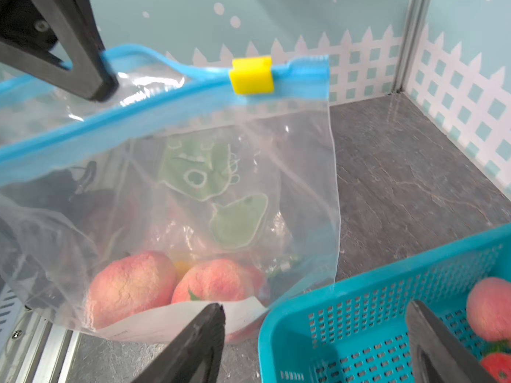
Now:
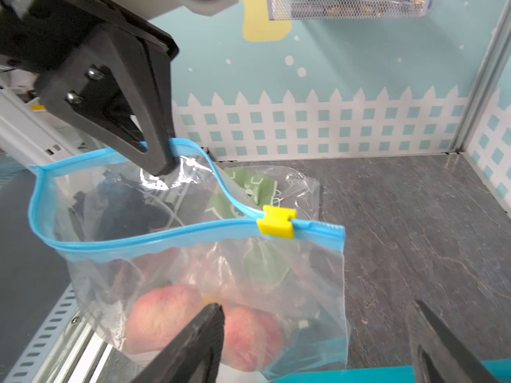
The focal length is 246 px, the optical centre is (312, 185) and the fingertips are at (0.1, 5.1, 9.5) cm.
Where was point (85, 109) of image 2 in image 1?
out of view
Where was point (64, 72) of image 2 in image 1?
out of view
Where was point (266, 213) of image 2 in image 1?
[237, 67]
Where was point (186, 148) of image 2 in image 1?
[125, 59]
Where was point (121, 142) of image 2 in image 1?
[33, 61]
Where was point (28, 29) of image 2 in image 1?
out of view
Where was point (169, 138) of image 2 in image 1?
[99, 51]
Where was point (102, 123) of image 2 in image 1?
out of view
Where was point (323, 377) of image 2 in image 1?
[315, 295]
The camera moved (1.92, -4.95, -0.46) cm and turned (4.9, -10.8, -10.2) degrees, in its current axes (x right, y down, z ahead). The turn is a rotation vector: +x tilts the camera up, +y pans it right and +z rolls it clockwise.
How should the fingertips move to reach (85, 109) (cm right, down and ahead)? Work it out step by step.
Match in image 1: out of view, so can't triangulate
Depth by eye ≈ 15.8 cm
Right of the camera ≈ -14.6 cm
Down from the camera ≈ -4.5 cm
Offset = (right, down, depth) − fingertips = (-14.6, -4.5, 15.8) − (0.1, 5.1, 9.5) = (-14.7, -9.6, 6.3) cm
Is that point where the fingertips would close? no
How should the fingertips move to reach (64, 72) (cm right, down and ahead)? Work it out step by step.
Match in image 1: out of view, so can't triangulate
Depth by eye ≈ 14.8 cm
Right of the camera ≈ -14.9 cm
Down from the camera ≈ -6.3 cm
Offset = (right, down, depth) − fingertips = (-14.9, -6.3, 14.8) − (0.1, 5.1, 9.5) = (-15.0, -11.4, 5.3) cm
Is that point where the fingertips would close? no
